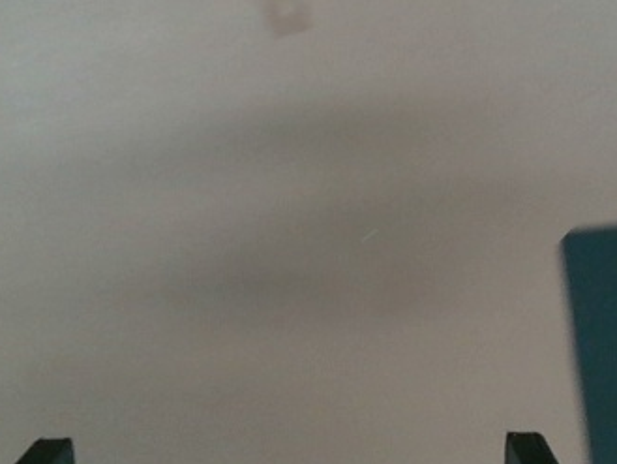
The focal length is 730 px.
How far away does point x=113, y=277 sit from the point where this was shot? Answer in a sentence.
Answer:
Looking through the camera, point x=113, y=277 is about 46.8 centimeters away.
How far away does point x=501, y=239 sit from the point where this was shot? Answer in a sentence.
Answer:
Along the camera's viewing axis, point x=501, y=239 is 39.7 centimeters out.
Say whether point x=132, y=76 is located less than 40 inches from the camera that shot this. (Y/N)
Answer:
Y
